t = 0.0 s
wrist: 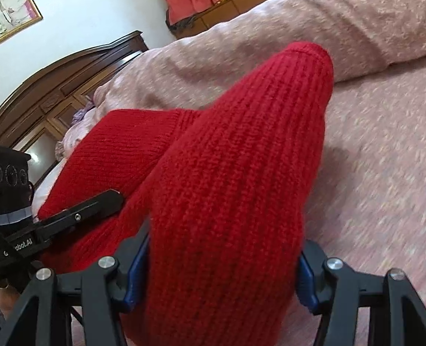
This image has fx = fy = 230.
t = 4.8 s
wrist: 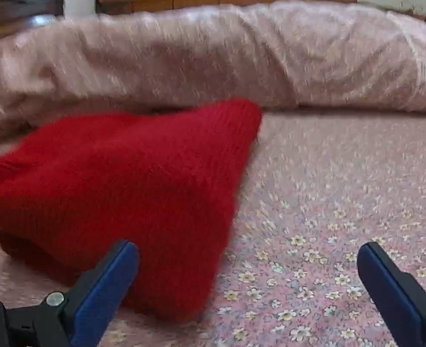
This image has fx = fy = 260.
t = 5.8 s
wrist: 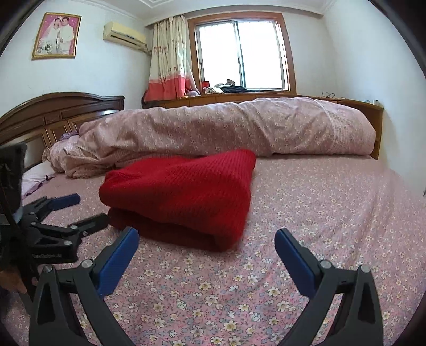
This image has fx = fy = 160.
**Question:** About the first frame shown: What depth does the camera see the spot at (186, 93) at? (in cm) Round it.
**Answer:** 38

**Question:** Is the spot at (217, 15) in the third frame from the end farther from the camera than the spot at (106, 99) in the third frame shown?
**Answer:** yep

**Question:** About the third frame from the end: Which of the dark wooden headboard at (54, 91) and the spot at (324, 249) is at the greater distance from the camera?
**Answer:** dark wooden headboard at (54, 91)

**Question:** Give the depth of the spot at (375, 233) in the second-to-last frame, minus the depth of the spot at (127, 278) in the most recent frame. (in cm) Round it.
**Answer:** 4

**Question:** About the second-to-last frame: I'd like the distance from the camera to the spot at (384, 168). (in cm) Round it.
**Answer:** 26

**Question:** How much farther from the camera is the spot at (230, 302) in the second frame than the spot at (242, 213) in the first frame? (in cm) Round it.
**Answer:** 8

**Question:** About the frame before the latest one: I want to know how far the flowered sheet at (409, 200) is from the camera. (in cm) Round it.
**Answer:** 21

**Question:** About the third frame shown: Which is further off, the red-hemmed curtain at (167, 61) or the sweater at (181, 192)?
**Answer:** red-hemmed curtain

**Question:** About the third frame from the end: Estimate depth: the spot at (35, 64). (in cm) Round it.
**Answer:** 110

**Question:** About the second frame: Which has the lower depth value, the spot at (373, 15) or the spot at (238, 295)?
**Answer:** spot at (238, 295)

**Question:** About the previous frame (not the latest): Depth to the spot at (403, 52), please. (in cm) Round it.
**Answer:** 35

